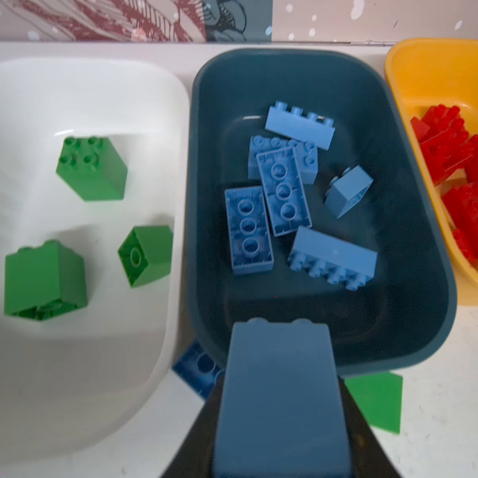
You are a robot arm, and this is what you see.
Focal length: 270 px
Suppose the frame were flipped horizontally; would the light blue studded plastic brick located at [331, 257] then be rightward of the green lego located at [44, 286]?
no
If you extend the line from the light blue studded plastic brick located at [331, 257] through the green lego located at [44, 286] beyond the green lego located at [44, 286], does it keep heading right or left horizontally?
left
